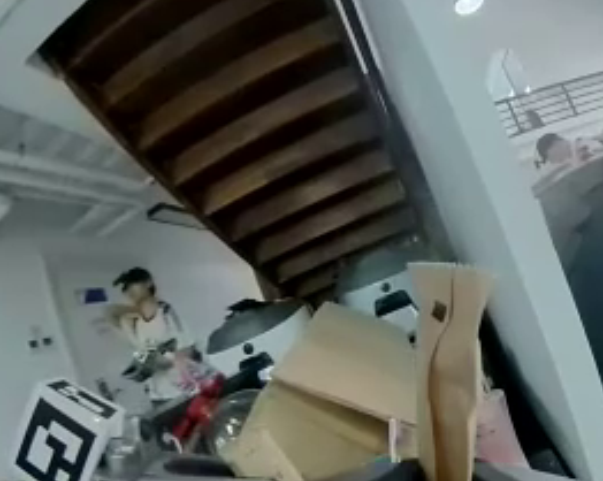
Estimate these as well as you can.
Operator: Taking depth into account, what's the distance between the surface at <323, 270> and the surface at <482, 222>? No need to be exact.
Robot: It comes to 6ft.
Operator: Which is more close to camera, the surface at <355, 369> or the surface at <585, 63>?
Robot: The surface at <355, 369> is closer to the camera.
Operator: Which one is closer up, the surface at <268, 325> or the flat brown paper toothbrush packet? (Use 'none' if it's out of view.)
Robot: the flat brown paper toothbrush packet
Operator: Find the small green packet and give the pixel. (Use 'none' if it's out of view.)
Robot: none
